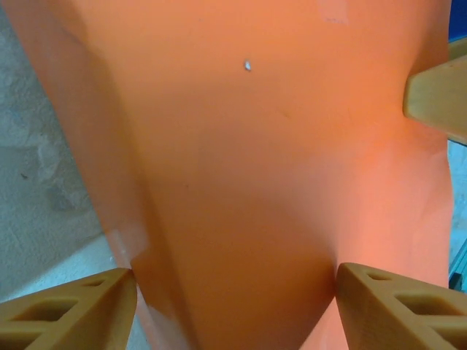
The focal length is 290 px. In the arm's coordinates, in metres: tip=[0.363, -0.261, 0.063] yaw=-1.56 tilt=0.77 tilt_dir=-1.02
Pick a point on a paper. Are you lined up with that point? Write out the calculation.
Paper: at (248, 182)
Where the gripper would land, going straight down: (233, 276)
Error right in the picture ≈ -0.008 m (measured parallel to the ground, though from here the point appears right of the landing spot)
Error up in the picture ≈ 0.034 m
Picture right, in the arm's axes = (cos(yaw), sin(yaw)) = (cos(-1.56), sin(-1.56)) = (0.011, -1.000)
Picture up, in the arm's axes = (-sin(yaw), cos(yaw)) = (1.000, 0.011)
Move = error right × picture right + error up × picture up = -0.008 × (0.011, -1.000) + 0.034 × (1.000, 0.011) = (0.034, 0.008) m
Target = tip + move = (0.363, -0.261) + (0.034, 0.008) = (0.397, -0.253) m
Length of the move = √(0.034² + 0.008²) = 0.035 m
Lined up (within 0.02 m)? 0.035 ≥ 0.02, so no
